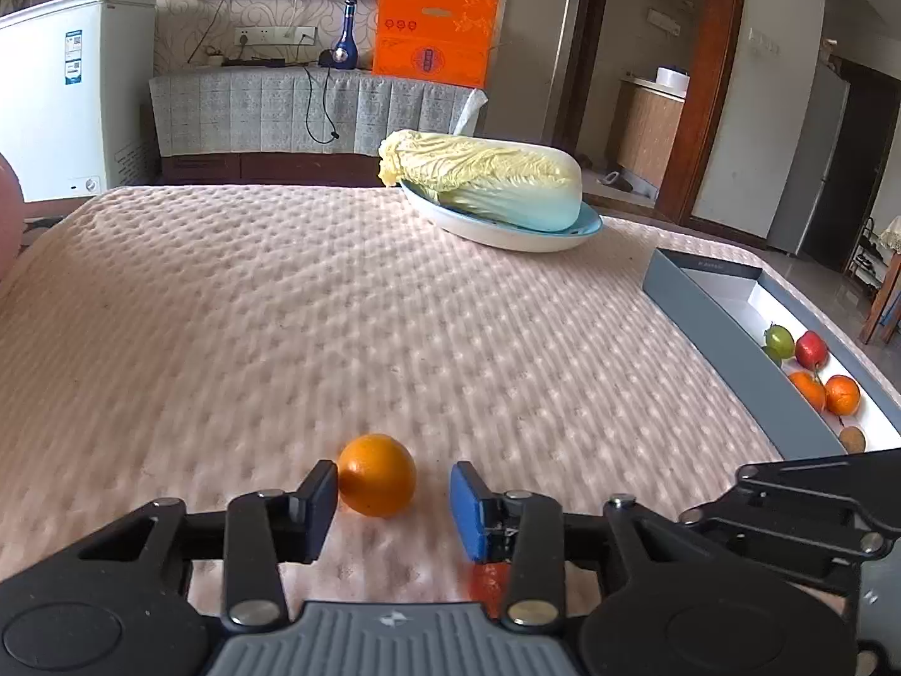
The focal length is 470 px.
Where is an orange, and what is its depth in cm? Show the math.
Pixel: (376, 469)
Endpoints: (376, 433), (376, 516)
Size in pixels = 516 − 433 = 83 px
Real size ≈ 3.1 cm
Depth = focal length × real size ÷ size in pixels = 470 × 3.1 ÷ 83 = 17.6 cm
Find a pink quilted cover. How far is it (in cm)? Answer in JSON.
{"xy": [198, 344], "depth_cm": 24.8}
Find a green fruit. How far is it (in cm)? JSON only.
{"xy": [780, 341], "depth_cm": 30.7}
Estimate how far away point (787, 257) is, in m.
2.517
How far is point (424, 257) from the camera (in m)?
0.366
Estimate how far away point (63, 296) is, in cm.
26.7
